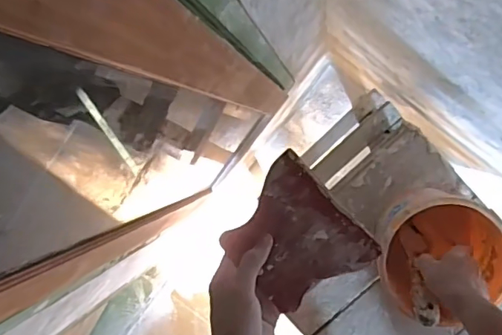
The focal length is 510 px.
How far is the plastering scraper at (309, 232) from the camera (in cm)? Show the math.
Endpoints: (276, 159), (372, 264)
Real size ≈ 12.5 cm
Apparent size = √((372 - 276)² + (264 - 159)²) = 142 px
Distance = focal length · real size / apparent size = 510 · 12.5 / 142 = 44.9 cm
